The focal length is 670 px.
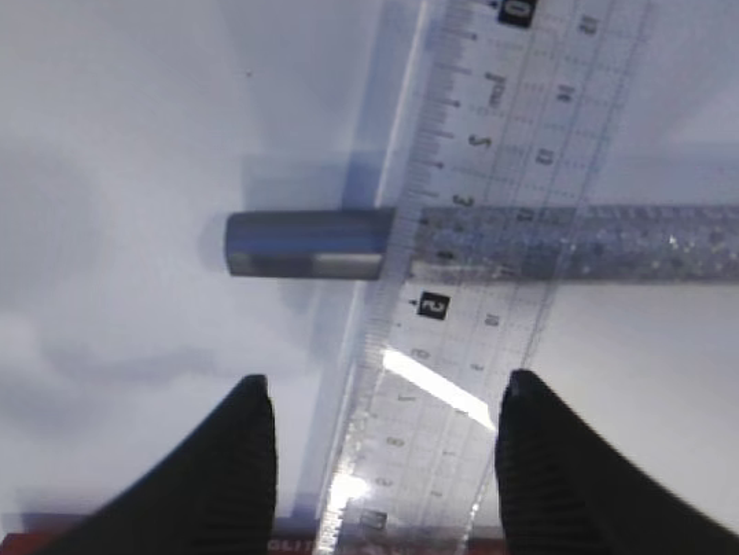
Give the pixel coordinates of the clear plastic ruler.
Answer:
(477, 263)

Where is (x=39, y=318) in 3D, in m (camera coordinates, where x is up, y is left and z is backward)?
(-0.008, 0.068, -0.142)

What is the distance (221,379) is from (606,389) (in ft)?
0.267

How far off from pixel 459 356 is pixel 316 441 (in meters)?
0.047

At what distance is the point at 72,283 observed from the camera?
5.45 inches

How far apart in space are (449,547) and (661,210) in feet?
0.261

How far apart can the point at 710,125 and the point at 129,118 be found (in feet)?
0.339

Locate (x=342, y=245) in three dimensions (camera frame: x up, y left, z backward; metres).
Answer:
(0.006, 0.005, -0.119)

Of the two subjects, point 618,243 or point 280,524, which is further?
point 280,524

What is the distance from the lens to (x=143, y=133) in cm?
12.4

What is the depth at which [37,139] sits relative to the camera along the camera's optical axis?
12.6cm

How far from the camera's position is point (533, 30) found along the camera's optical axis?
0.319ft

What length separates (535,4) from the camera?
96mm

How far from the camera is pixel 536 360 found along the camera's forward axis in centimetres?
13.9

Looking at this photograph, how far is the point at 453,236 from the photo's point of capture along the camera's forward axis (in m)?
0.112

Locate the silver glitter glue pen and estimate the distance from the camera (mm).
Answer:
(662, 243), 114 mm

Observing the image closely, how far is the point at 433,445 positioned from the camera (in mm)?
130

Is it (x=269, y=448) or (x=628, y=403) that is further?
(x=628, y=403)

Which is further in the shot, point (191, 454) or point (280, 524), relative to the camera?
point (280, 524)
